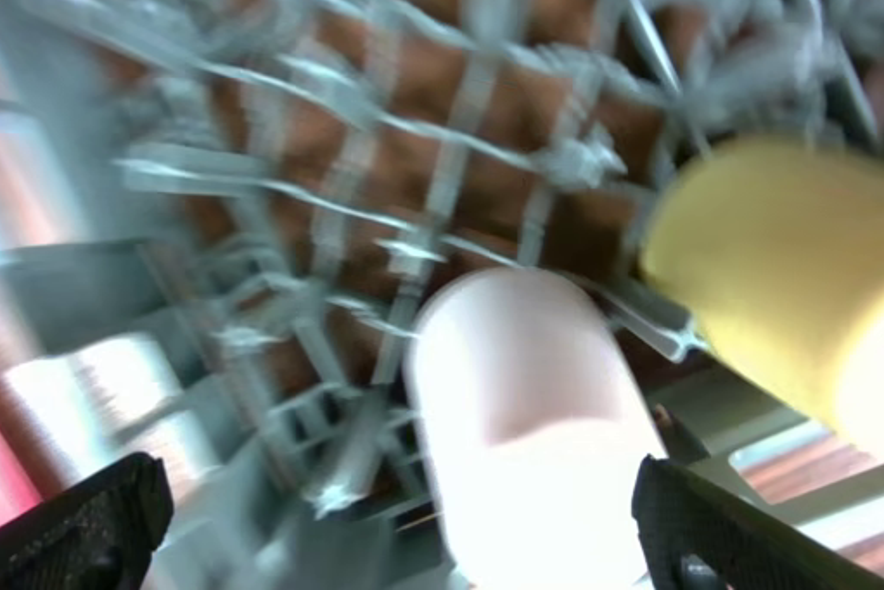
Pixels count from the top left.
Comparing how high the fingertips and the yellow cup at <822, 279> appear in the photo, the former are lower.
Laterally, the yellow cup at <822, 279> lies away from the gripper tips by 10 centimeters right.
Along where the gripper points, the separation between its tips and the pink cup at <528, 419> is 4 centimeters.
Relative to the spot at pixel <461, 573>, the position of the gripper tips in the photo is higher.
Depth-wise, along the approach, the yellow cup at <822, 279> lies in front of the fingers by 5 centimeters.
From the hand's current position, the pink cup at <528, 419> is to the right.
